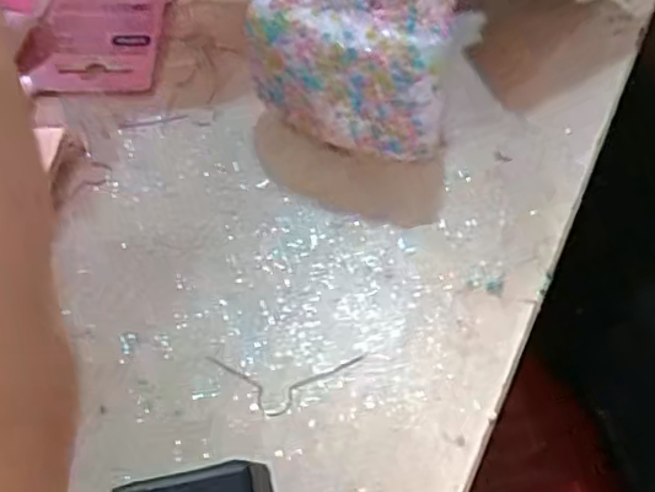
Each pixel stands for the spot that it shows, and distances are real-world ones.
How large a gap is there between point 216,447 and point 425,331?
0.229 ft

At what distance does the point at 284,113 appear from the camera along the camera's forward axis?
0.266 metres

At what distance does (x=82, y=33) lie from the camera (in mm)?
296

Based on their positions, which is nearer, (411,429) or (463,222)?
(411,429)

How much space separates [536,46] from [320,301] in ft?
0.473

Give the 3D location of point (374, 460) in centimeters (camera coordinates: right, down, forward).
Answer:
(1.3, 5.9, 20.6)

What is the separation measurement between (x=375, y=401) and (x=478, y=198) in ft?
0.267

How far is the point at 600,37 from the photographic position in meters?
0.298

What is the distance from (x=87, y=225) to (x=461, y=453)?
140 mm

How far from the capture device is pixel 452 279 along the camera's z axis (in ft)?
0.774

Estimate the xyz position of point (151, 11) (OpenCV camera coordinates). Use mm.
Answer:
(-71, -94, 303)

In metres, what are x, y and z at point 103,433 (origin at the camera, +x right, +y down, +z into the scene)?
(-0.062, 0.052, 0.211)

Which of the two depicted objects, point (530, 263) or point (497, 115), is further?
point (497, 115)

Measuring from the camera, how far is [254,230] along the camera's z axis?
0.817 ft

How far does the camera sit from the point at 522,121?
275mm

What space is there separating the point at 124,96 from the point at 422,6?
4.68 inches

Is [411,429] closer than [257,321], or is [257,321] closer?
[411,429]

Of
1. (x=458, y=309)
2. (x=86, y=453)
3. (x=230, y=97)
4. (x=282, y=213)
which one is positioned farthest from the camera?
(x=230, y=97)

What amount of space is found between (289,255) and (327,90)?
0.054 meters

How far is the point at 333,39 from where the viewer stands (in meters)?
0.225

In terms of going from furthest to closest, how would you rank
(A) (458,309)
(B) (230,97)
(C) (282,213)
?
(B) (230,97) → (C) (282,213) → (A) (458,309)

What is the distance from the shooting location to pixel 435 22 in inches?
8.92

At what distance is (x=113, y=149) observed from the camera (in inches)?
10.60
